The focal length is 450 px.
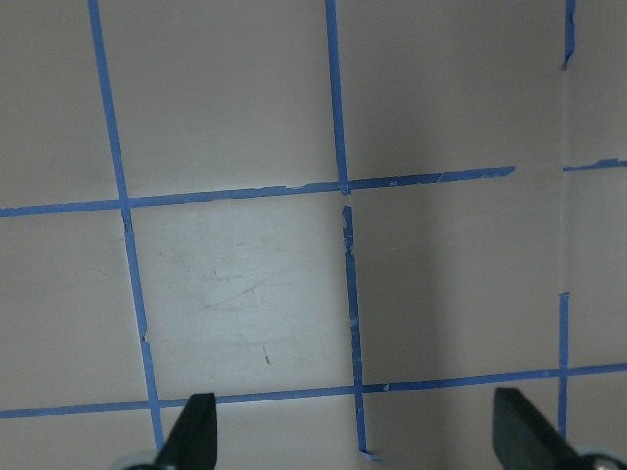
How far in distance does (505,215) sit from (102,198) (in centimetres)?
44.1

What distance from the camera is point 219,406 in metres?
0.538

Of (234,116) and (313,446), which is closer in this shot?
(234,116)

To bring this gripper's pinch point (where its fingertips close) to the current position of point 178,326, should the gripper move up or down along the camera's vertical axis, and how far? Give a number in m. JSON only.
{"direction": "down", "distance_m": 0.045}

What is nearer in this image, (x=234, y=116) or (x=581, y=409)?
(x=234, y=116)

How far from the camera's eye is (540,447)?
113mm

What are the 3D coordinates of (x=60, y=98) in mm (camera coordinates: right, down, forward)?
(-269, -146, 477)

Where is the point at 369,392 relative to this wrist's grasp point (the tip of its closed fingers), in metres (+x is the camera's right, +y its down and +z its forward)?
(0.051, 0.126, 0.376)

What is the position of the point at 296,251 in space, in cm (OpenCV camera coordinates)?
(-2.2, 1.6, 50.7)

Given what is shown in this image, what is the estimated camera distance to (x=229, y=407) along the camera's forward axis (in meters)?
0.539

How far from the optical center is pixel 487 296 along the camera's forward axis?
517 millimetres

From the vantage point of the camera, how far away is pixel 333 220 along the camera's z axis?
501 millimetres

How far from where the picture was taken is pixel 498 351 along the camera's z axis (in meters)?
0.528

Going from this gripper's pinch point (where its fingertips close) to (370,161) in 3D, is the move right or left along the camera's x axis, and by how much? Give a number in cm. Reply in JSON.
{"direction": "right", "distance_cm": 4.6}

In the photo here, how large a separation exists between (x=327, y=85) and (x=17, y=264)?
1.301 feet

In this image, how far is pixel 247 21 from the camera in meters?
0.464

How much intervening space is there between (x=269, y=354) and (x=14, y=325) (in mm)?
295

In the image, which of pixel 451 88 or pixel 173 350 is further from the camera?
pixel 173 350

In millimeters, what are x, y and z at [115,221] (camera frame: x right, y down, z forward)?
(-221, -17, 500)

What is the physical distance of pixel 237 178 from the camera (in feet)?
1.615

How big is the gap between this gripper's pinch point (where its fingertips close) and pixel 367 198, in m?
0.354

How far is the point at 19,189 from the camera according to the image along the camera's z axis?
493 millimetres

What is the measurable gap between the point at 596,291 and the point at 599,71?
240 millimetres

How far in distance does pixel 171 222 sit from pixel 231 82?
16.4 cm

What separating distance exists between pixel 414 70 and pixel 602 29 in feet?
0.647
